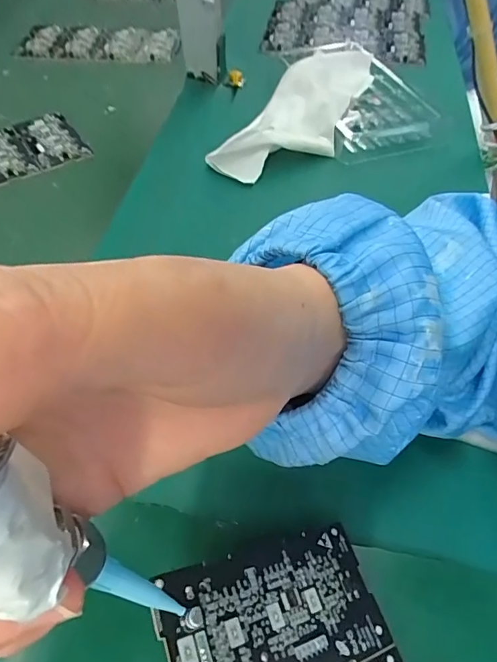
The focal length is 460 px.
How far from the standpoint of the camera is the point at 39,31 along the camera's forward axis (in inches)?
29.42

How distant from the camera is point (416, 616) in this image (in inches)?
8.48

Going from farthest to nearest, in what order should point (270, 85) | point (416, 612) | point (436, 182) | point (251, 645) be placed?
point (270, 85)
point (436, 182)
point (416, 612)
point (251, 645)

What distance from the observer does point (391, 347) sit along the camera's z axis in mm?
136

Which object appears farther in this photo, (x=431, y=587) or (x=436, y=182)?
(x=436, y=182)

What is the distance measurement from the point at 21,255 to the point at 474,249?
0.383 meters

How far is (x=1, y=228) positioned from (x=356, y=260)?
40.1 cm

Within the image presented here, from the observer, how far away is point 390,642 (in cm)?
18.9

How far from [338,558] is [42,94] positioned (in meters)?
0.647

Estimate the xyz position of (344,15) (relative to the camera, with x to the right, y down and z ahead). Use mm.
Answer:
(154, -495, 758)

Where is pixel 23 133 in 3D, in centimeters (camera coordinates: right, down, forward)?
(-24.7, -21.8, 55.2)

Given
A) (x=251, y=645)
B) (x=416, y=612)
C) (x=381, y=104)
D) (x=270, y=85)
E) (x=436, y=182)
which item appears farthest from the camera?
(x=270, y=85)

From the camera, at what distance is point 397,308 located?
13.5 cm

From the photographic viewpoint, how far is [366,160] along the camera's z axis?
19.09 inches

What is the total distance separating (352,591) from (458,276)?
15.3 cm

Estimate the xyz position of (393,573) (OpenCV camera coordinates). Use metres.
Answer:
(0.075, 0.125, 0.225)

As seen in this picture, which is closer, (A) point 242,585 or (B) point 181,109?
(A) point 242,585

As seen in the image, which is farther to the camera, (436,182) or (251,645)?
(436,182)

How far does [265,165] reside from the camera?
473mm

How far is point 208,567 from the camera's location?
18.3cm

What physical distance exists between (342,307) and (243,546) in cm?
11.9

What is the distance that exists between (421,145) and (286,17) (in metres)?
0.385

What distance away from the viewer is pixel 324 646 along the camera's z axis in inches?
7.05
